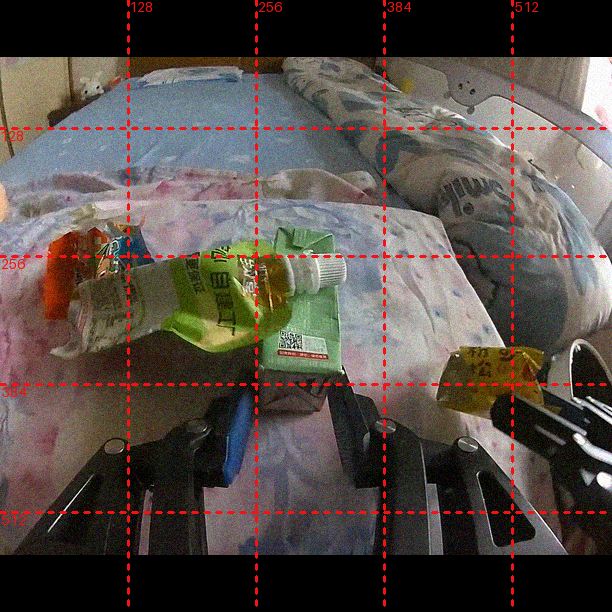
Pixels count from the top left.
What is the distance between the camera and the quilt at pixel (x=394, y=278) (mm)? about 207 mm
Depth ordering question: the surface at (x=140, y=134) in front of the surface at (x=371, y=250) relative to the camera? nope
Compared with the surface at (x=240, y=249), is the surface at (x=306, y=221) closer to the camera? nope
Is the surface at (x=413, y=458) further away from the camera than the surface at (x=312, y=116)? nope
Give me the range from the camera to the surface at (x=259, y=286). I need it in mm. about 109 mm
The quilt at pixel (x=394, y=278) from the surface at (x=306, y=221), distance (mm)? about 87 mm
